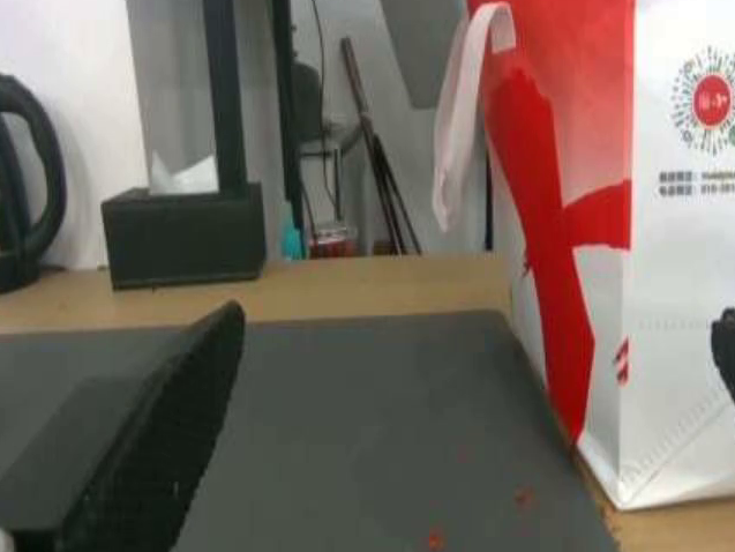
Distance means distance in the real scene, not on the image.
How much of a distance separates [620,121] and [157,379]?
0.960 ft

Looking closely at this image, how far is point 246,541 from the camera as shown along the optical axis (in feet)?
1.148

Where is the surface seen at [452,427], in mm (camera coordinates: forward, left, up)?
(448, -70, -93)

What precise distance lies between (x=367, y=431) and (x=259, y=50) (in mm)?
1055

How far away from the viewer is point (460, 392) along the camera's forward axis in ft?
1.654

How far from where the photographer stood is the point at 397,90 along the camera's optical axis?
293.4 centimetres

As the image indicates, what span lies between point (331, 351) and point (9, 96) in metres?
0.561

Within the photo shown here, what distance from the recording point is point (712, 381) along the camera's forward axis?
0.317m

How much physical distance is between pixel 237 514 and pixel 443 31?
63.06 inches

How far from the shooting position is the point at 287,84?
4.922 feet

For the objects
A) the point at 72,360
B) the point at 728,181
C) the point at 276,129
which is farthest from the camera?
the point at 276,129

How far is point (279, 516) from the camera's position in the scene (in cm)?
36.8

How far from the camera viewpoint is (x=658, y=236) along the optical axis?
1.022 feet

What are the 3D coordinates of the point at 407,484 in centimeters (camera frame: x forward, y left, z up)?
(38.7, -2.9, -11.0)

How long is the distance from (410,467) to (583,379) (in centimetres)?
13.4

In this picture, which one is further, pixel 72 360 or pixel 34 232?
pixel 34 232

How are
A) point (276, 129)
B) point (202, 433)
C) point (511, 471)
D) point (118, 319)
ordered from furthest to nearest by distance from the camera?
1. point (276, 129)
2. point (118, 319)
3. point (511, 471)
4. point (202, 433)

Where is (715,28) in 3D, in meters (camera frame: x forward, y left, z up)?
(0.296, -0.193, 0.103)

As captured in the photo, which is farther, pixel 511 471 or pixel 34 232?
pixel 34 232

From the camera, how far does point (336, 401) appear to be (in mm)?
502

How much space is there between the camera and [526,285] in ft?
1.366

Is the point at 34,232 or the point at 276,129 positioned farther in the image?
the point at 276,129

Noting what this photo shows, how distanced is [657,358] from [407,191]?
8.980ft
